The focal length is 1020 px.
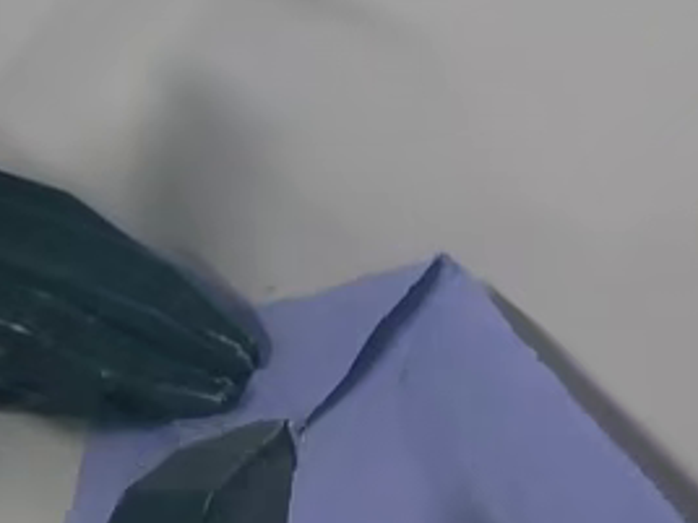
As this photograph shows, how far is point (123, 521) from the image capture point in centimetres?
7.6

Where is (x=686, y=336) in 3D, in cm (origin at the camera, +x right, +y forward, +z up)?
(4.0, 11.8, -0.9)

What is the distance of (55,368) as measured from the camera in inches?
6.02

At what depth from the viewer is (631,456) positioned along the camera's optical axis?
4.42 inches

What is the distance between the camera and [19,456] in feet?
0.60

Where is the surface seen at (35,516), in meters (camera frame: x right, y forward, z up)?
(-0.052, 0.173, -0.042)

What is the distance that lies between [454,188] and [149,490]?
9.0cm

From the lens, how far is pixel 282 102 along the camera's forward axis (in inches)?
8.00

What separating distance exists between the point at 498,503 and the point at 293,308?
0.06 meters

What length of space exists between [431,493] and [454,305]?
0.03 meters

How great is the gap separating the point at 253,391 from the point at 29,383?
0.03 meters

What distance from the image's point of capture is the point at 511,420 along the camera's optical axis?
0.412 ft

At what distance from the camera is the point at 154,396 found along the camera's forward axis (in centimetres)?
15.2

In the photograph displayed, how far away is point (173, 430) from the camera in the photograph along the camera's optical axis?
160 mm

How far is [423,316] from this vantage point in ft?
0.48

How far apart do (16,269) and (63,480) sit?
0.04 meters

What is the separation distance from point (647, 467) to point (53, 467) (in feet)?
0.35

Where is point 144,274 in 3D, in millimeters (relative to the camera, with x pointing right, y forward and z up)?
(-30, 157, -2)
